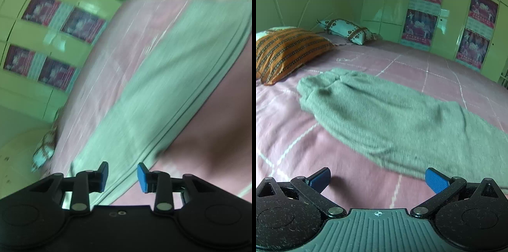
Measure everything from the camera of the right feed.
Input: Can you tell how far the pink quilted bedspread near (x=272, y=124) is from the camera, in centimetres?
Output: 19.0 centimetres
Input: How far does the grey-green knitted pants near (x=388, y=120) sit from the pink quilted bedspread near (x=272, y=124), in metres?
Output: 0.198 metres
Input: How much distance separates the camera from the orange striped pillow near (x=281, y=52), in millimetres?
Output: 330 millimetres
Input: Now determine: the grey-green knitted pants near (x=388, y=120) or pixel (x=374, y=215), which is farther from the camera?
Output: the grey-green knitted pants near (x=388, y=120)
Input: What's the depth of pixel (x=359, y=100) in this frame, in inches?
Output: 9.9 inches
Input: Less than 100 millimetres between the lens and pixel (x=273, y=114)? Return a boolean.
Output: false
